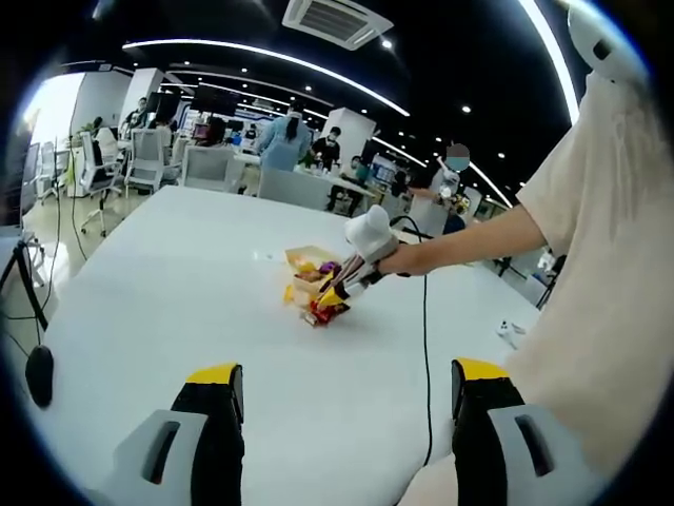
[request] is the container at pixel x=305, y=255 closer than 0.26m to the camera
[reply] No
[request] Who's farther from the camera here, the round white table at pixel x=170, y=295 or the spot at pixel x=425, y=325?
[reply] spot at pixel x=425, y=325
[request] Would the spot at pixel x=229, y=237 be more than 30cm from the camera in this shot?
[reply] Yes
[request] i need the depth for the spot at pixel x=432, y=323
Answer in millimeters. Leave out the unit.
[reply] 571
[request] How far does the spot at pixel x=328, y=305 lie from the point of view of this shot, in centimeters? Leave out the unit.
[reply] 40.5
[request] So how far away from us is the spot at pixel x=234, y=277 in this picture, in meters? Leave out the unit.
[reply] 0.446
